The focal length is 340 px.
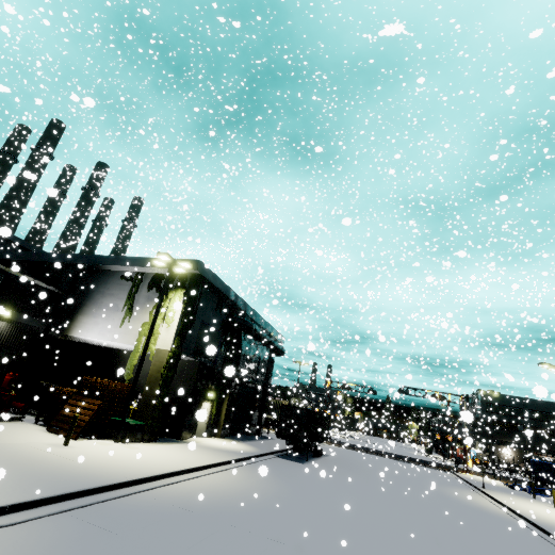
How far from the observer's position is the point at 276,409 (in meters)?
52.2

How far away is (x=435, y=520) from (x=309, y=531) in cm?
861

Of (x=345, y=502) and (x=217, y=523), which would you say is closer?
(x=217, y=523)

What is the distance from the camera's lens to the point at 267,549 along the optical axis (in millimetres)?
9084

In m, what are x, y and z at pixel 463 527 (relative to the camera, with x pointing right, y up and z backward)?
(8.18, -11.06, -16.20)

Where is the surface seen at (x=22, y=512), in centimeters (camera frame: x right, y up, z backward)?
(-581, -535, -780)

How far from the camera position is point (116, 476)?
1140 centimetres

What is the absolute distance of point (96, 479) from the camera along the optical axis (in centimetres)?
1061

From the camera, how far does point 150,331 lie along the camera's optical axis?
61.4ft

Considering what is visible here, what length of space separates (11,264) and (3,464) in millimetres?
23728

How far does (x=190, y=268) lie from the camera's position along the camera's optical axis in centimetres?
2141

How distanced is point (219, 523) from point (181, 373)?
49.6 feet

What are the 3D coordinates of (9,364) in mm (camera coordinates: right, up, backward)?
(-16600, -5388, -20563)

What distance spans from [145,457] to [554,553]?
17365mm

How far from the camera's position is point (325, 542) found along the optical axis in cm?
1046

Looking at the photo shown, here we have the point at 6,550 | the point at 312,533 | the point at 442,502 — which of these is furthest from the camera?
the point at 442,502

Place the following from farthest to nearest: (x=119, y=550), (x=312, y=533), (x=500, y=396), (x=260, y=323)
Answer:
(x=500, y=396) > (x=260, y=323) > (x=312, y=533) > (x=119, y=550)

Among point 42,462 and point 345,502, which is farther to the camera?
point 345,502

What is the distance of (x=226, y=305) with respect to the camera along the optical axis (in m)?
28.1

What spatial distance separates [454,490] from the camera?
28.1 metres

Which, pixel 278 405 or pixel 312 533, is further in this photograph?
pixel 278 405

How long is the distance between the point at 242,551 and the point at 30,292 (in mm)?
20463

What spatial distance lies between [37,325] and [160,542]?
19352 millimetres
